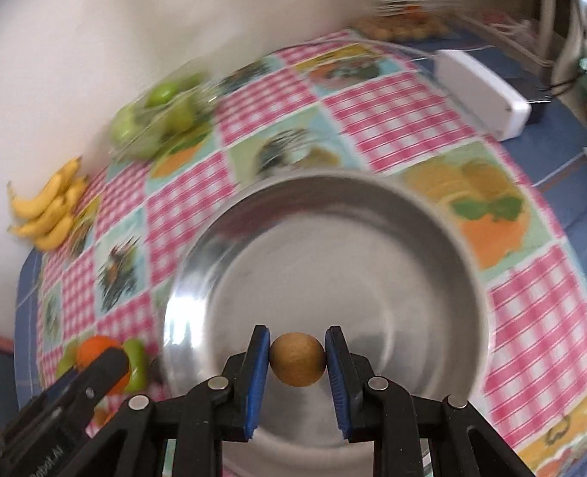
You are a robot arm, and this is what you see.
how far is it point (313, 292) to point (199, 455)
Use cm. Around 15.3 cm.
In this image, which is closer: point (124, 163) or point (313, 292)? Point (313, 292).
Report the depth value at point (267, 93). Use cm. Around 31.0 cm.
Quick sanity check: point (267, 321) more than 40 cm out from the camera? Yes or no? No.
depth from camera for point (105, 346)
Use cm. Around 12.2 cm.
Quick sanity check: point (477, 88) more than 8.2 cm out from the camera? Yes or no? Yes.
